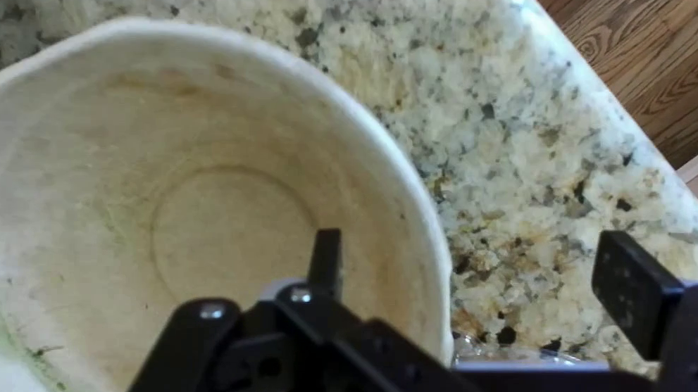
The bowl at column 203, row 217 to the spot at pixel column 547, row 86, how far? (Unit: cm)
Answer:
17.1
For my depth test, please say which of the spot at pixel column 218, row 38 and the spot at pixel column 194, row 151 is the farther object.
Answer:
spot at pixel column 194, row 151
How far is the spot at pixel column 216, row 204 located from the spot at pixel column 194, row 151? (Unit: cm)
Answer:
2.7
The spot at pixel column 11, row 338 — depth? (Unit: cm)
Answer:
21.8
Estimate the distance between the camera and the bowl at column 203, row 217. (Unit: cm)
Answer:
25.5
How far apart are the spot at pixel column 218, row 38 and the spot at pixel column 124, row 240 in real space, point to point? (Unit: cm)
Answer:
12.3
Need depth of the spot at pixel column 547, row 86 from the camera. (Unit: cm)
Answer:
22.4
